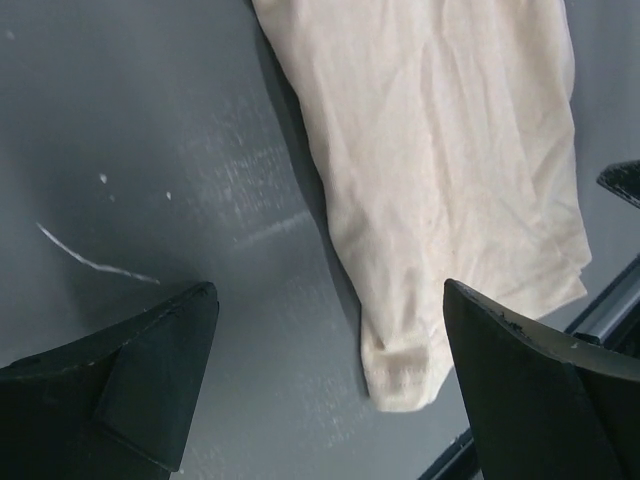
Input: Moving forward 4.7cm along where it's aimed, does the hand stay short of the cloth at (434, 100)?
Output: Yes
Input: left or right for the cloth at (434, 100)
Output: Right, judging by the image.
